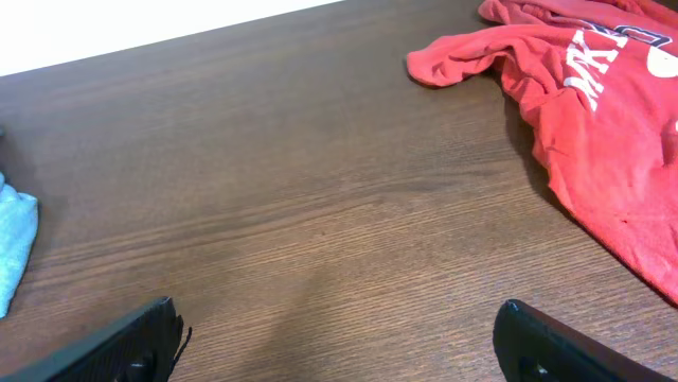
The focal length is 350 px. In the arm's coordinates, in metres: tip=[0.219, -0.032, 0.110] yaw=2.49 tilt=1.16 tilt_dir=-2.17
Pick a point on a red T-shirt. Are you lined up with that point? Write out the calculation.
Red T-shirt: at (589, 80)
Where the gripper would land if it went straight down: below the picture
Gap right in the picture ≈ 0.212 m
Gap up in the picture ≈ 0.236 m
Picture right, in the arm's axes = (cos(yaw), sin(yaw)) = (cos(2.49), sin(2.49)) = (-0.795, 0.606)
Picture up, in the arm's axes = (-sin(yaw), cos(yaw)) = (-0.606, -0.795)
Move = gap right × picture right + gap up × picture up = 0.212 × (-0.795, 0.606) + 0.236 × (-0.606, -0.795) = (-0.312, -0.059) m
New position = tip + move = (0.219, -0.032) + (-0.312, -0.059) = (-0.093, -0.091) m
Length of the move = √((-0.312)² + (-0.059)²) = 0.318 m
Lined up (within 0.02 m)? 0.318 ≥ 0.02, so no
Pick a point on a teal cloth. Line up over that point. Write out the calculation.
Teal cloth: at (17, 203)
Where the gripper would land if it went straight down: below the picture
Gap right in the picture ≈ -0.298 m
Gap up in the picture ≈ 0.153 m
Picture right, in the arm's axes = (cos(yaw), sin(yaw)) = (cos(2.49), sin(2.49)) = (-0.795, 0.606)
Picture up, in the arm's axes = (-sin(yaw), cos(yaw)) = (-0.606, -0.795)
Move = gap right × picture right + gap up × picture up = -0.298 × (-0.795, 0.606) + 0.153 × (-0.606, -0.795) = (0.144, -0.302) m
New position = tip + move = (0.219, -0.032) + (0.144, -0.302) = (0.363, -0.334) m
Length of the move = √(0.144² + (-0.302)²) = 0.335 m
Lined up to begin with (within 0.02 m)? 0.335 ≥ 0.02, so no
